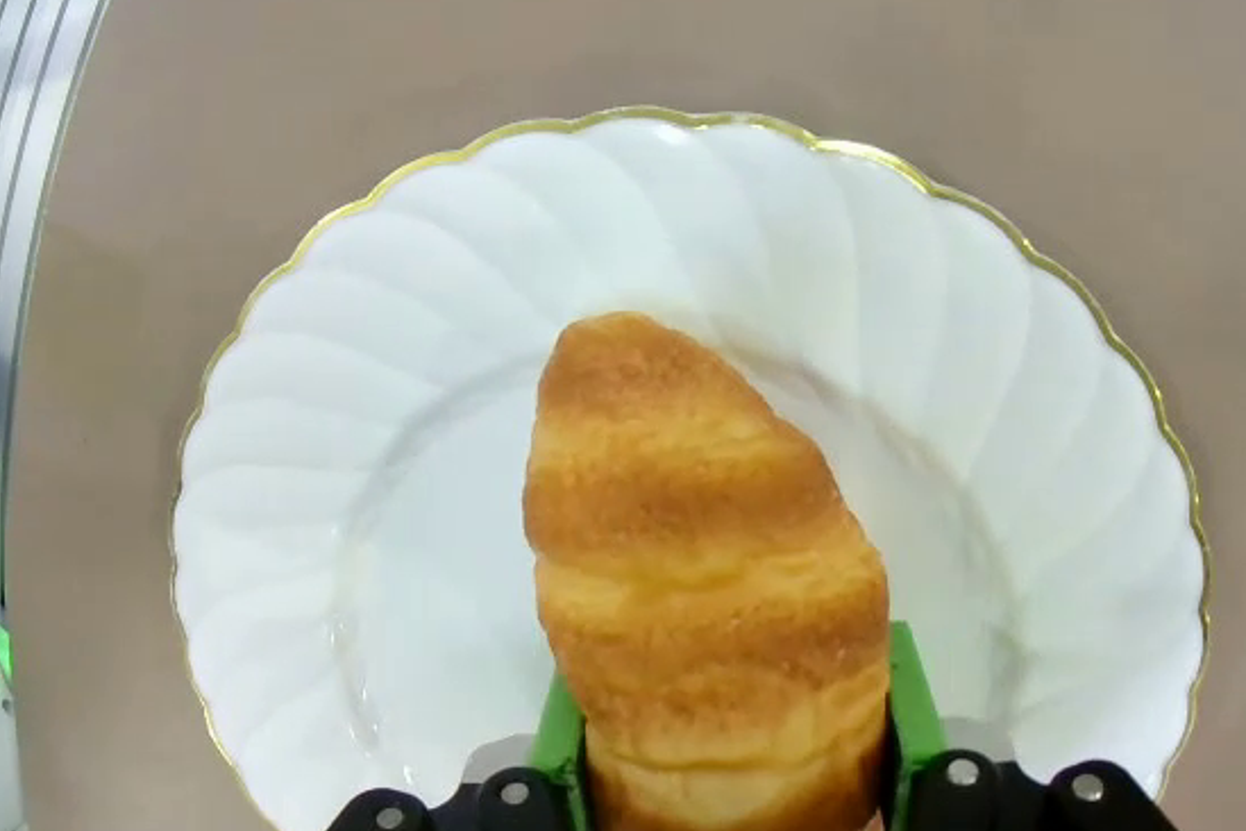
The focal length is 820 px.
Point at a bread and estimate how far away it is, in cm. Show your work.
Pixel: (700, 577)
Endpoints: (553, 657), (888, 606)
Span in pixels = √((888 − 553)² + (657 − 606)²) = 339 px
True span ≈ 4.9 cm
Distance from the camera = focal length × true span / span in pixels = 820 × 4.9 / 339 = 11.9 cm
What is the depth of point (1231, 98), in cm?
12.1
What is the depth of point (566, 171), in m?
0.127
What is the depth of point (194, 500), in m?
0.154
